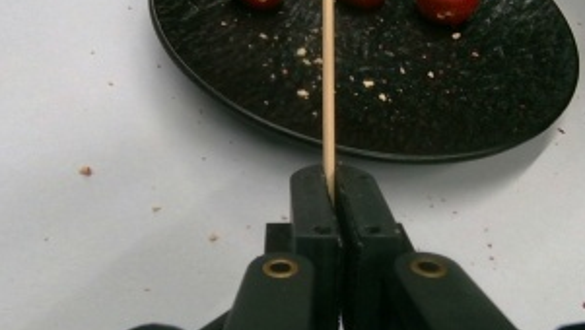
Question: Which one is more distant from the lens: the spot at pixel (111, 208) or the spot at pixel (168, 103)? Reply in plain English.
Answer: The spot at pixel (168, 103) is more distant.

Question: What depth would a depth sensor at the camera report for the spot at pixel (370, 249)? Reply in plain English.
Answer: Maybe 7.6 cm.

Question: How far into the scene is the spot at pixel (584, 307), counting from the camera? Reply in plain English.
Answer: 14.9 cm from the camera.

Question: depth from camera for the spot at pixel (424, 41)
Reply in plain English.
Answer: I'd say 21.6 cm.

Question: What's the length of the vector from the spot at pixel (111, 208) to the spot at pixel (584, 307)? Reply in plain English.
Answer: Best guess: 17.2 cm.

Question: Who's closer to the camera, the spot at pixel (311, 138) or the spot at pixel (424, 70)? Reply in plain English.
Answer: Going with the spot at pixel (311, 138).

